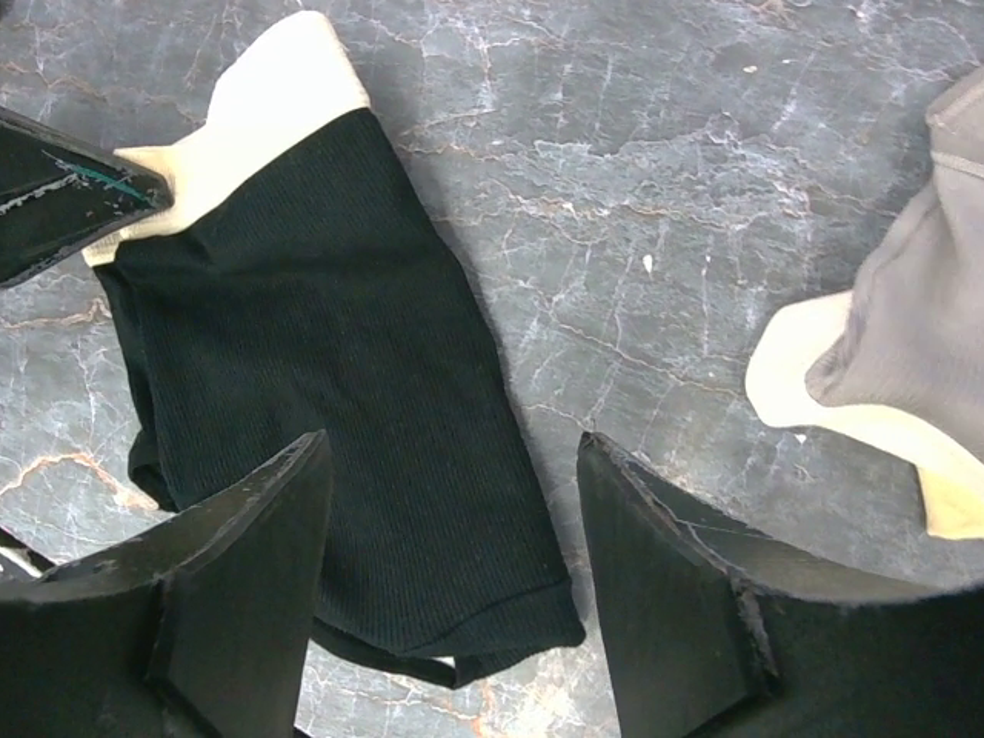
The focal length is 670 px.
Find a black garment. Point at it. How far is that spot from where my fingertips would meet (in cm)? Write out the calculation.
Where the fingertips would meet: pixel (453, 446), depth ≈ 15.0 cm
Black garment: pixel (299, 315), depth ≈ 25.5 cm
Forward = object depth − fingertip depth = 25.5 − 15.0 = 10.5 cm
Right of the fingertips ≈ -6.0 cm
Down from the fingertips ≈ -3.8 cm
Distance = √(forward² + right² + down²) = √(10.5² + (-6.0)² + (-3.8)²) = 12.7 cm
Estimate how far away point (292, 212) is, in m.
0.231
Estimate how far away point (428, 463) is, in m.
0.242
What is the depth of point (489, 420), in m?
0.241
